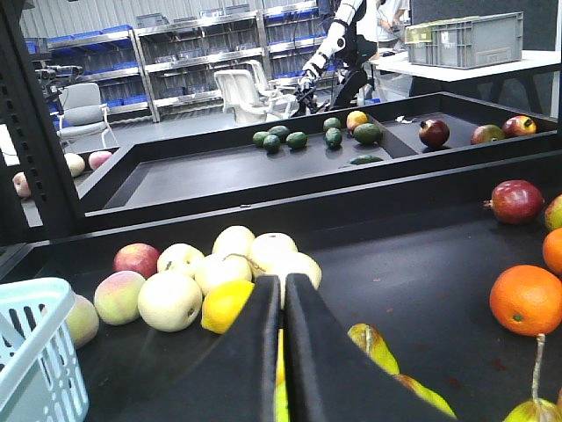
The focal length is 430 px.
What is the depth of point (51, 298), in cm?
48.1
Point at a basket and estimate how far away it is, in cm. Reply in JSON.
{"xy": [41, 382], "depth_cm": 40.9}
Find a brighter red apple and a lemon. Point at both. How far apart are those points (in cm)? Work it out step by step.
Brighter red apple: at (135, 257), depth ≈ 72.5 cm
Lemon: at (225, 301), depth ≈ 57.6 cm
Offset across the image ≈ 17.1 cm
Depth offset = 72.5 - 57.6 = 14.9 cm
Distance = √(offset across the image² + depth offset²) = √(17.1² + 14.9²) = 22.7 cm
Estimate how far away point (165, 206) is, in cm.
92.6
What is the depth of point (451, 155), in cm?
95.1
